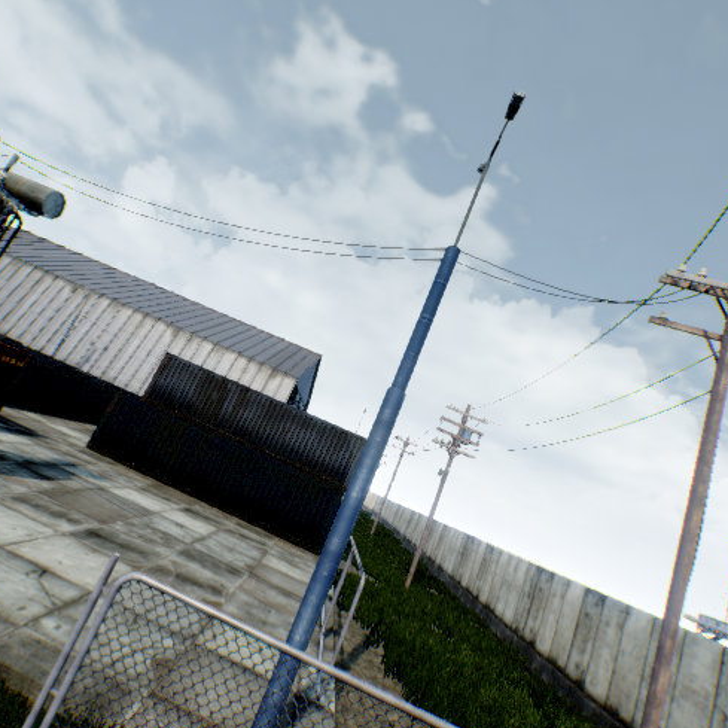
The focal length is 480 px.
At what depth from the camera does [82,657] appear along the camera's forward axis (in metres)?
3.74

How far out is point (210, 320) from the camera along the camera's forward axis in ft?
195

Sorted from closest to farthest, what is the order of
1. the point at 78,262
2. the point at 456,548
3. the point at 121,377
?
the point at 456,548
the point at 121,377
the point at 78,262

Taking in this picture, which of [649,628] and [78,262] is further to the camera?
[78,262]

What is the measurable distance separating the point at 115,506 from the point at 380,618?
8787 millimetres

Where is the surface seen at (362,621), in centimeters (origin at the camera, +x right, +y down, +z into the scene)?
(-11, 770, 1470)

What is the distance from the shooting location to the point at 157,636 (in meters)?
7.94

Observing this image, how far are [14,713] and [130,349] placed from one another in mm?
50496

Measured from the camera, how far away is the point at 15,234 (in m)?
11.8

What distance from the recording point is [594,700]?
1501cm

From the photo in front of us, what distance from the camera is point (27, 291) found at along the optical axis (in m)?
51.2

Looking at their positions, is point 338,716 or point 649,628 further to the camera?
point 649,628

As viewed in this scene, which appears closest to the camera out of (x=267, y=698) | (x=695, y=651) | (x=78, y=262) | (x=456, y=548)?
(x=267, y=698)

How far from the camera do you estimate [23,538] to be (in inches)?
363

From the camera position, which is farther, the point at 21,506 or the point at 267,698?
the point at 21,506

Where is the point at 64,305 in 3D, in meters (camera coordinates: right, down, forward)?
(-33.64, -6.52, 51.18)

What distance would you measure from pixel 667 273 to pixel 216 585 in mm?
11900

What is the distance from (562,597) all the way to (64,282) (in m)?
56.7

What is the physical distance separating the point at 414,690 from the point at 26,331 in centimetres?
5462

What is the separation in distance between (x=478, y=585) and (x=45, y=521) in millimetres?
22884

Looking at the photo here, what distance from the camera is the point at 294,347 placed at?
206 feet

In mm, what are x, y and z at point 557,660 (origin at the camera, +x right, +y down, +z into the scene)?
(6659, 10294, 17545)

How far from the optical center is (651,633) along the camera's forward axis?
1391 cm
